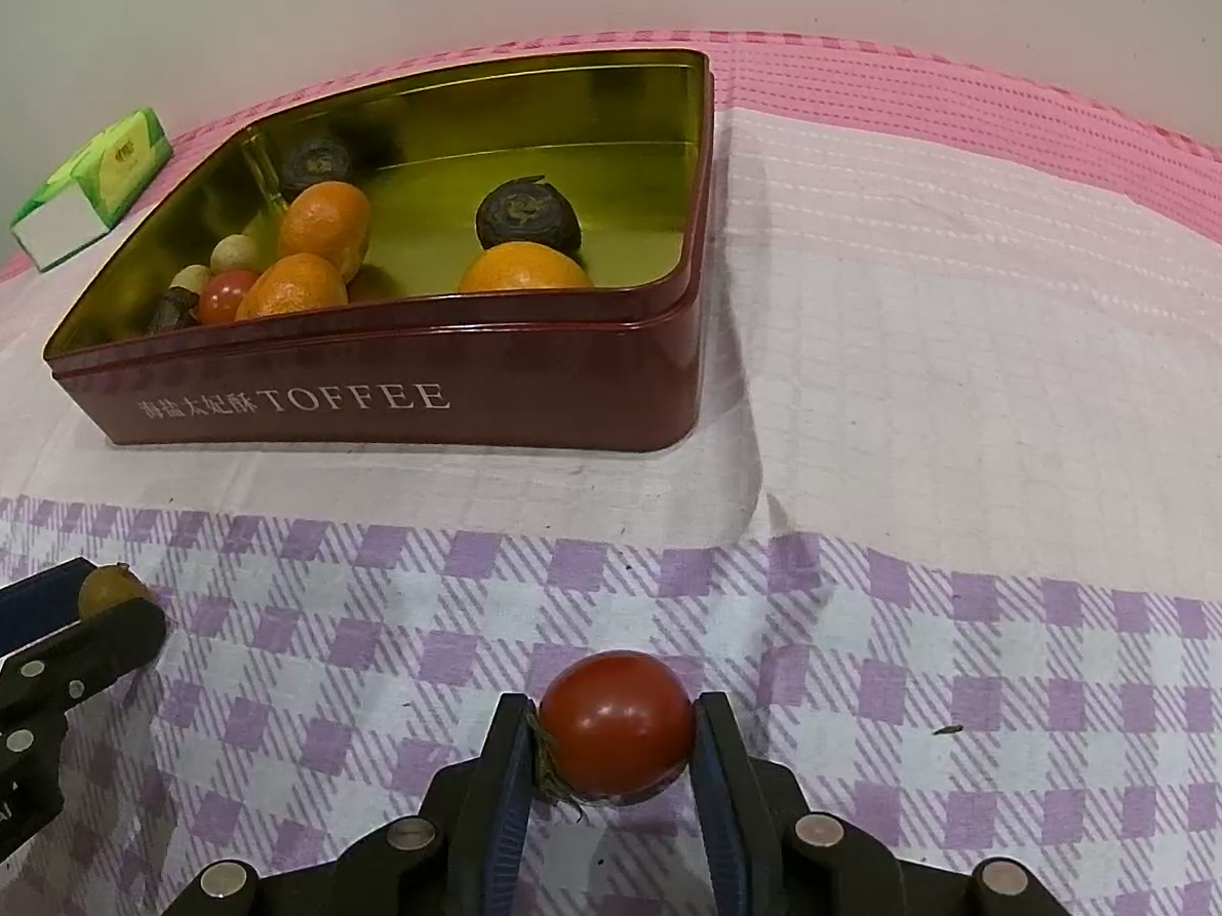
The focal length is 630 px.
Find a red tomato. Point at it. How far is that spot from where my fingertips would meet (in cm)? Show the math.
Where the fingertips would meet: at (616, 725), depth ≈ 12.9 cm
Red tomato: at (617, 724), depth ≈ 10.7 cm
Ahead = object depth - fingertip depth = 10.7 - 12.9 = -2.2 cm
Right of the fingertips ≈ 0.0 cm
Down from the fingertips ≈ -0.7 cm
Total distance = √(ahead² + right² + down²) = √((-2.2)² + 0.0² + (-0.7)²) = 2.3 cm
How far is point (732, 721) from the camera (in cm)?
10.5
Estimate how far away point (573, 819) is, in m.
0.121
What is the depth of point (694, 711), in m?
0.115
